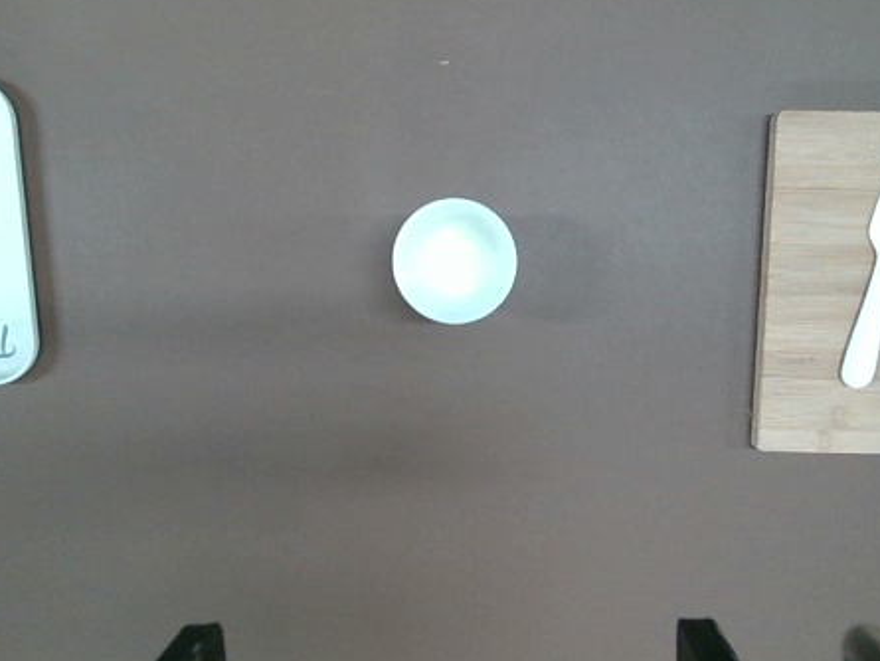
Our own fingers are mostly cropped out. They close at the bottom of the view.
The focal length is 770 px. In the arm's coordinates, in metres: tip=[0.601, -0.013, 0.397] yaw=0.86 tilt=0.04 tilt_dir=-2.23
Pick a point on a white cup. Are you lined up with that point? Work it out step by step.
White cup: at (453, 256)
Spot straight below the gripper: (502, 370)
Error right in the picture: about -0.028 m
Error up in the picture: about 0.083 m
Picture right, in the arm's axes = (cos(yaw), sin(yaw)) = (cos(0.86), sin(0.86)) = (0.652, 0.758)
Picture up, in the arm's axes = (-sin(yaw), cos(yaw)) = (-0.758, 0.652)
Move = error right * picture right + error up * picture up = -0.028 * (0.652, 0.758) + 0.083 * (-0.758, 0.652) = (-0.081, 0.033) m
New position = tip + move = (0.601, -0.013) + (-0.081, 0.033) = (0.520, 0.020) m
Length of the move = sqrt((-0.081)^2 + 0.033^2) = 0.087 m
Lined up (within 0.02 m)? 0.087 >= 0.02, so no
